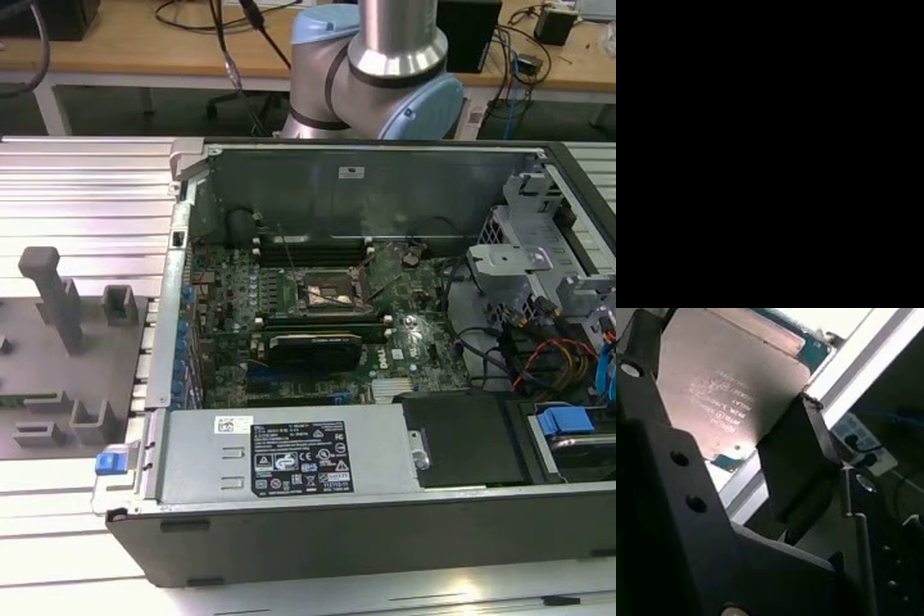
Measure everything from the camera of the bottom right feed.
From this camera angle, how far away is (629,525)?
0.078 meters

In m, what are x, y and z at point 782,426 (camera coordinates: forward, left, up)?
(0.152, -0.003, 0.011)

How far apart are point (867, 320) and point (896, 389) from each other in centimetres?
101.5

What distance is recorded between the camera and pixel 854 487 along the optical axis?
0.394 feet

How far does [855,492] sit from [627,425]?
55mm

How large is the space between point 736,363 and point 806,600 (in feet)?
0.239

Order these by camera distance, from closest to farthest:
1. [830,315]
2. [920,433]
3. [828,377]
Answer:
[830,315] < [828,377] < [920,433]

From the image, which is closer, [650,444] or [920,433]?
[650,444]

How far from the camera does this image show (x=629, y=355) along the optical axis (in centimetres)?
11.2

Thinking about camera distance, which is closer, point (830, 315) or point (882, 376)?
point (830, 315)

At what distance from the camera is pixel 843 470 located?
0.127 m

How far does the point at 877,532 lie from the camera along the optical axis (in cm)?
10.5

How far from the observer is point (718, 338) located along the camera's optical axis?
13.3 centimetres

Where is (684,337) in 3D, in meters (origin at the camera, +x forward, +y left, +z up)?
(0.132, 0.022, 0.033)

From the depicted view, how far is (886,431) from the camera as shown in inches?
55.38

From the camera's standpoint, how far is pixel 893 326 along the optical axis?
346mm

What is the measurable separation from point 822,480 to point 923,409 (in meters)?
1.292

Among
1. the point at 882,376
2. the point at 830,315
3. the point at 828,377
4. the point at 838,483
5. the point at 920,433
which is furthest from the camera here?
the point at 920,433

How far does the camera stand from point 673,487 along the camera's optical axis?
77 mm

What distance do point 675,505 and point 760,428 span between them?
3.22 inches

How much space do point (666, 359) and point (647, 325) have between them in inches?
0.42

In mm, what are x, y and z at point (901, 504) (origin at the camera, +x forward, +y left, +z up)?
(1605, -374, -118)

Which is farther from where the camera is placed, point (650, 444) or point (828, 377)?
point (828, 377)
